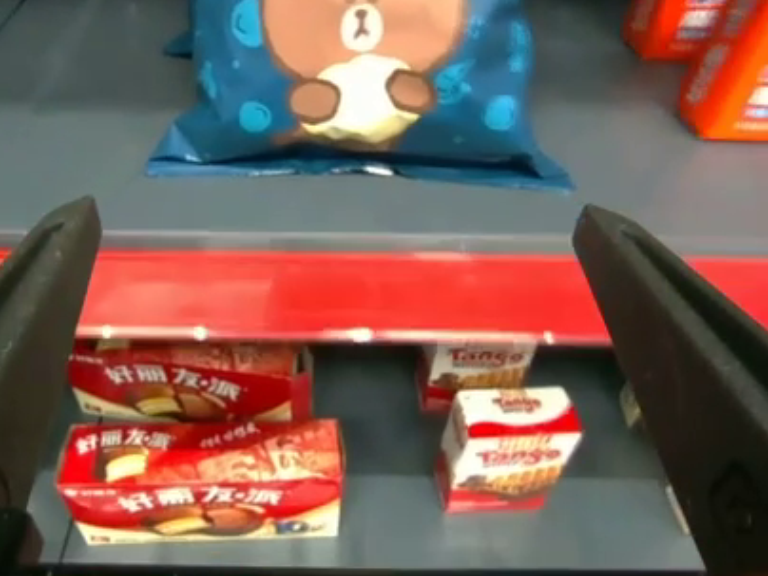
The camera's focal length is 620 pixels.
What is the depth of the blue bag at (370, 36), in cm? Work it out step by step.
Actual span ≈ 15.8 cm
Edges: (193, 31), (532, 42)
Span in pixels = sqrt((532 - 193)^2 + (42 - 31)^2) = 339 px
Depth = focal length * actual span / span in pixels = 620 * 15.8 / 339 = 28.9 cm
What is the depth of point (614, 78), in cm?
39.9
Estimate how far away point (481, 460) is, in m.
0.544
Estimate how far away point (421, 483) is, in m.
0.624
